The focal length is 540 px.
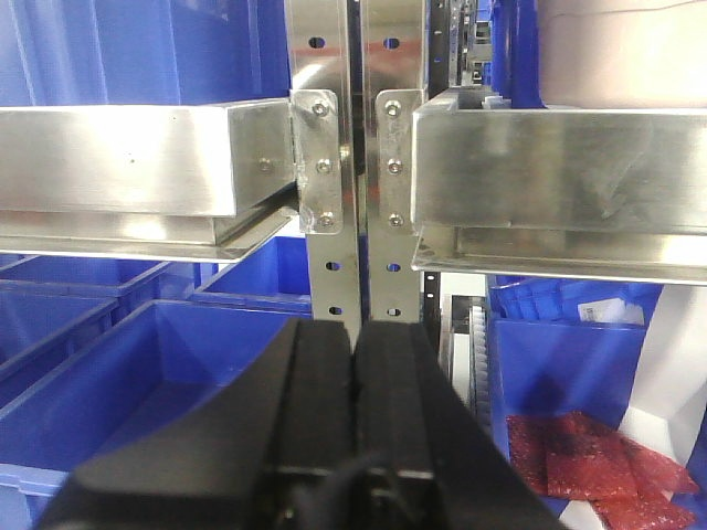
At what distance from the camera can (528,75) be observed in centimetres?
52.7

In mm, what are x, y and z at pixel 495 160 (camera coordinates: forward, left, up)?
(306, -87, 45)

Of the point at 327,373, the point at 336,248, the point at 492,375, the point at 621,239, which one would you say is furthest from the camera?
the point at 492,375

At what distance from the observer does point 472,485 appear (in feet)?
0.214

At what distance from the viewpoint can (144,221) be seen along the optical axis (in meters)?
0.374

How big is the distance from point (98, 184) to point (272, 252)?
1.007 meters

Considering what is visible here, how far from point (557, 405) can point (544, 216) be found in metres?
0.782

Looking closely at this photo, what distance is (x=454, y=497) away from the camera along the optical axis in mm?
63

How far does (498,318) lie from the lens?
36.79 inches

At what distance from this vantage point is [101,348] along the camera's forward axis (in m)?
0.867

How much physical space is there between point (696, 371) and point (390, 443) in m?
0.962

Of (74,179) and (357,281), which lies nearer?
(74,179)

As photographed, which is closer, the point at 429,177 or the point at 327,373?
the point at 327,373

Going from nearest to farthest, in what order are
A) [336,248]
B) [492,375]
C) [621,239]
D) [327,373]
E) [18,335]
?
[327,373]
[621,239]
[336,248]
[492,375]
[18,335]

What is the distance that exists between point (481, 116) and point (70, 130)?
0.241m

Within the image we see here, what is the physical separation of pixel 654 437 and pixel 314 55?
88.0 cm

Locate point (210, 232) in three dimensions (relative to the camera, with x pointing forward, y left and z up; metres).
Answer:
(0.375, 0.090, 0.006)

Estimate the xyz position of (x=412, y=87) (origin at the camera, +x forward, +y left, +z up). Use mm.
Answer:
(377, -49, 105)

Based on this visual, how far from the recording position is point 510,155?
0.303 meters

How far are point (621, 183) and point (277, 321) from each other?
0.777 metres

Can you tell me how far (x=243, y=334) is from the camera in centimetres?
103.0

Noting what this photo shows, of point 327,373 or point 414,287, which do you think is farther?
point 414,287

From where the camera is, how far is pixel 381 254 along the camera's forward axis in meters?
0.466
